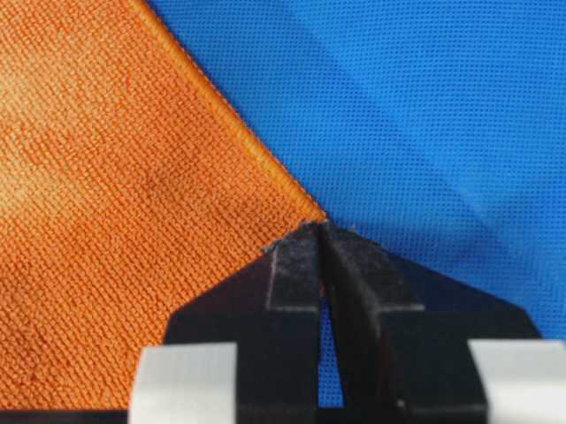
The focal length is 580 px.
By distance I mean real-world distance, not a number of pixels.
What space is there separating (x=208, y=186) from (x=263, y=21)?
0.158ft

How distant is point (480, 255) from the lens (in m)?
0.147

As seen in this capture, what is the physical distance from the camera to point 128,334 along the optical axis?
16.1 cm

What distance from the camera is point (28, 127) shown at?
0.550 feet

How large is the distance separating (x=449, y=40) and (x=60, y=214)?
0.386 ft

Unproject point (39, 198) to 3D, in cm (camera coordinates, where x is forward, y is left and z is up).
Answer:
(16.5, 6.9, 0.6)

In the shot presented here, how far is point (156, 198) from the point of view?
0.542ft

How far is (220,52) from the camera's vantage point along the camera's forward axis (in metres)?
0.155

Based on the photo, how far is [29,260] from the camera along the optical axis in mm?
164

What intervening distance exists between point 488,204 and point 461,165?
12 millimetres

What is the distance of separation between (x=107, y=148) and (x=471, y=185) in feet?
0.334

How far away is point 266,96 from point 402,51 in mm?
38

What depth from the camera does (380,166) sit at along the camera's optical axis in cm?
14.9

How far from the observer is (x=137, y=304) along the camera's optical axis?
162 mm

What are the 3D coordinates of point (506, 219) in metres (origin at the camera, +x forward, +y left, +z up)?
(0.145, -0.057, 0.000)

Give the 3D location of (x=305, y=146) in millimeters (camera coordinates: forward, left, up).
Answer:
(151, -7, 19)

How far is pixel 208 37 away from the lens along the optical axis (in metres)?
0.157
